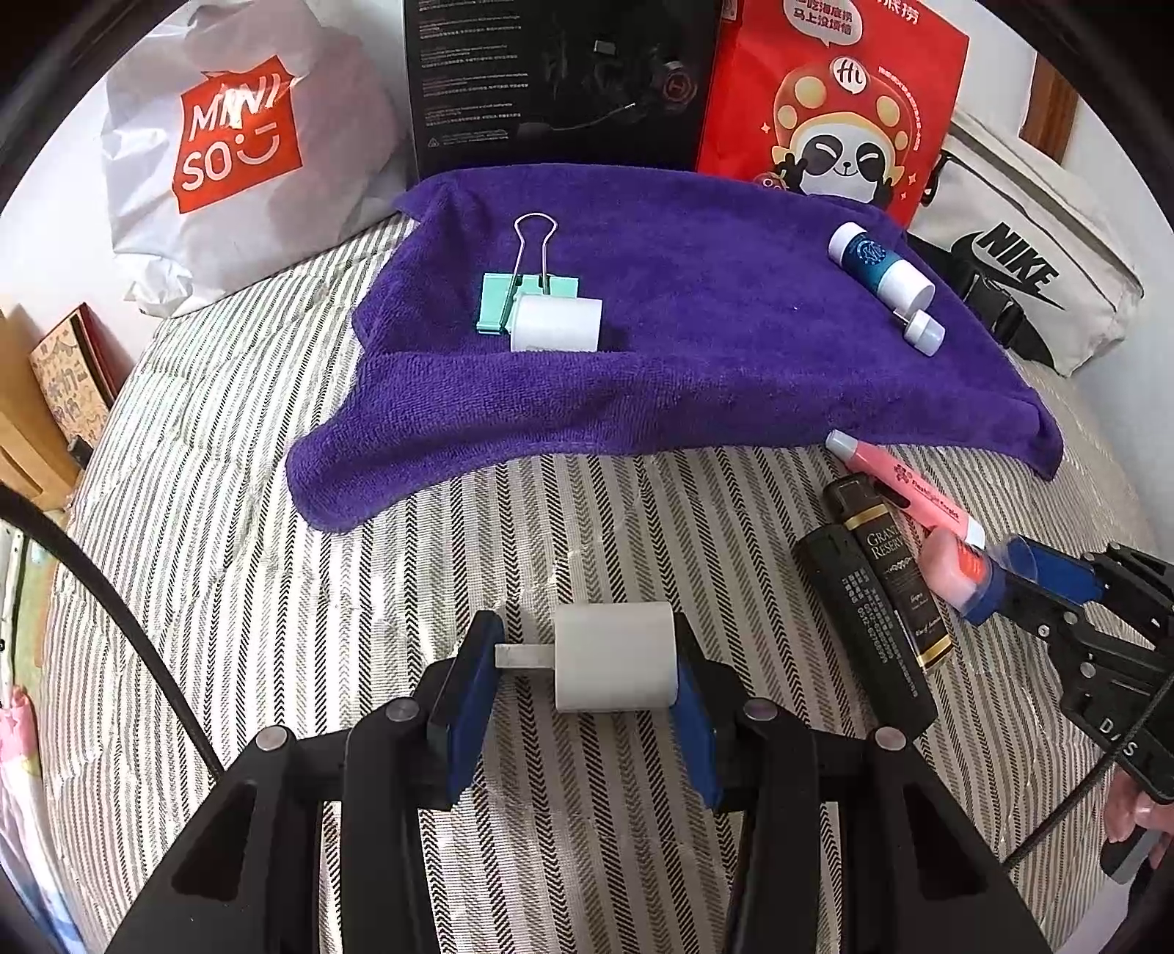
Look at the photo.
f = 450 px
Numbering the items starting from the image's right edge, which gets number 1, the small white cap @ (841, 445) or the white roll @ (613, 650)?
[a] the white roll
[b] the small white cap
b

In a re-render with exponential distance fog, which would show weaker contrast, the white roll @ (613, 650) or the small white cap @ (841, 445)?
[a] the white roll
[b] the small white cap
b

